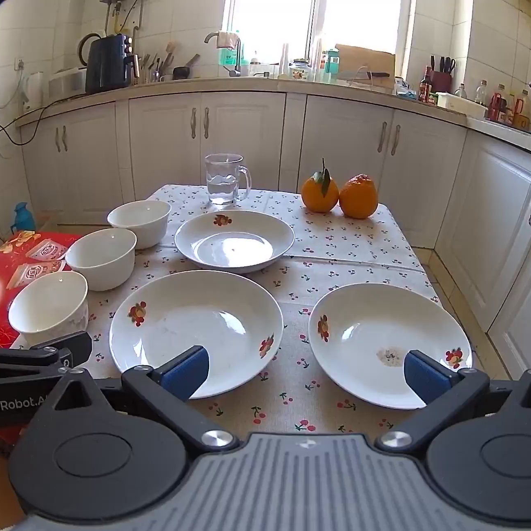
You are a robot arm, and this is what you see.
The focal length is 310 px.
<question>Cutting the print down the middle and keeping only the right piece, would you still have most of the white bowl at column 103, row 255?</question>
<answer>No</answer>
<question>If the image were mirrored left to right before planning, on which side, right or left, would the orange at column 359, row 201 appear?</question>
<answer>Left</answer>
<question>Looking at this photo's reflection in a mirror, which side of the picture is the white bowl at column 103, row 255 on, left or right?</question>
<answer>Right</answer>
